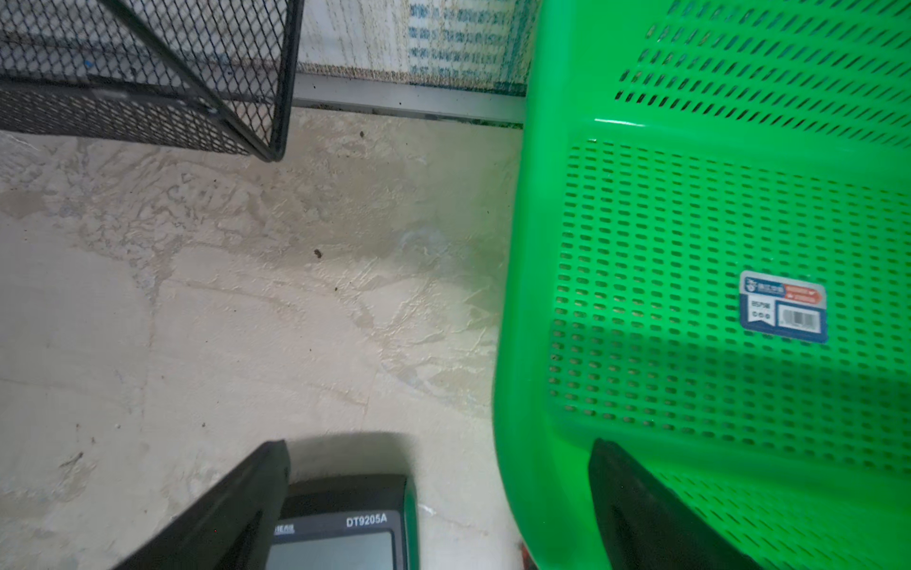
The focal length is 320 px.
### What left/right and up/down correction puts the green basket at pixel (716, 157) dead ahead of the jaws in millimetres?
182 mm right, then 59 mm up

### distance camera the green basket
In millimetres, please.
~209 mm

